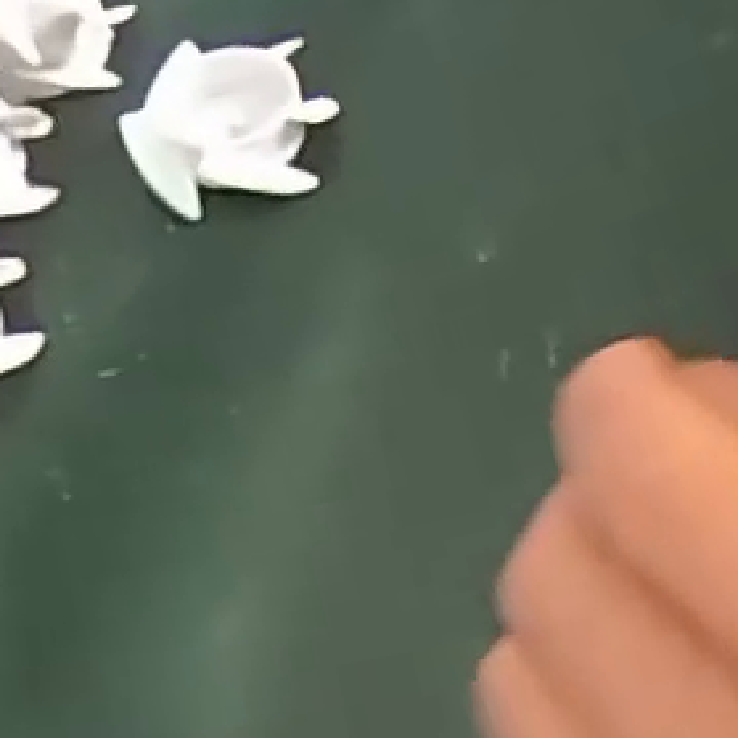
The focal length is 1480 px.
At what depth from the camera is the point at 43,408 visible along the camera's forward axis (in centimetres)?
26.3

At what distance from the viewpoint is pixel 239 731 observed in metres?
0.23

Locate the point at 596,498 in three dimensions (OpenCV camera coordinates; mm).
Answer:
(26, 15, 170)

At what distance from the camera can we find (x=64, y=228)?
28.7cm

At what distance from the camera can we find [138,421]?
0.26 metres

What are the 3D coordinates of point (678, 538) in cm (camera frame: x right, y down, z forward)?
(3.3, 1.8, 16.2)

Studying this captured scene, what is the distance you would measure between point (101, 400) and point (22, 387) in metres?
0.01

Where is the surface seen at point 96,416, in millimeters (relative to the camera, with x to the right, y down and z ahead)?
(-48, 8, 262)

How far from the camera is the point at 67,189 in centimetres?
29.3

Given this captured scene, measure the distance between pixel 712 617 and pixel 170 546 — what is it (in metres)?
0.12

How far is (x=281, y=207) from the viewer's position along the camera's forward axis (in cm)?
28.3

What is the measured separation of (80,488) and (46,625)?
2.5cm

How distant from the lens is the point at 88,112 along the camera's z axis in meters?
0.30

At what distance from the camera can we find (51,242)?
0.28 meters

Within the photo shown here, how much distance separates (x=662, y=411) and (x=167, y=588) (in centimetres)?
10.2

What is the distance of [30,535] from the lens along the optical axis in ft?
0.82
